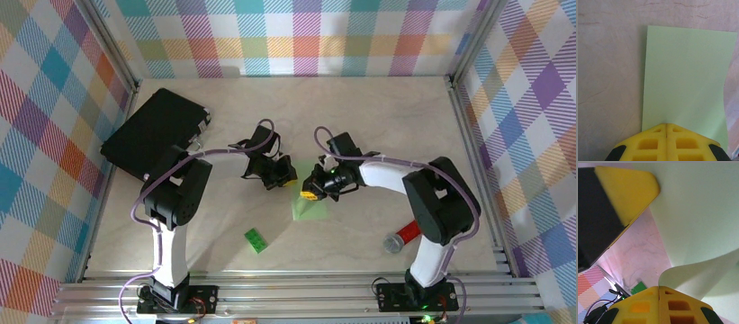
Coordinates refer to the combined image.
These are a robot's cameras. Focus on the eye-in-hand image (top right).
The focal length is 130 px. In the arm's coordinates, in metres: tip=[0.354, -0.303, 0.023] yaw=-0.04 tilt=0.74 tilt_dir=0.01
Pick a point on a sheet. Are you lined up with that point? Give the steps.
Sheet: at (685, 77)
Spot straight below the gripper: (664, 129)
Offset right in the picture ≈ 0.018 m
Offset up in the picture ≈ 0.036 m
Picture right, in the arm's axes = (cos(yaw), sin(yaw)) = (cos(-0.04), sin(-0.04)) = (0.999, -0.040)
Picture up, in the arm's axes = (-sin(yaw), cos(yaw)) = (0.040, 0.999)
Move = offset right * picture right + offset up * picture up = 0.018 * (0.999, -0.040) + 0.036 * (0.040, 0.999) = (0.019, 0.035) m
New position = tip + move = (0.354, -0.303) + (0.019, 0.035) = (0.373, -0.268) m
Distance to move = sqrt(0.019^2 + 0.035^2) = 0.040 m
Lined up (within 0.02 m)? 0.040 >= 0.02, so no
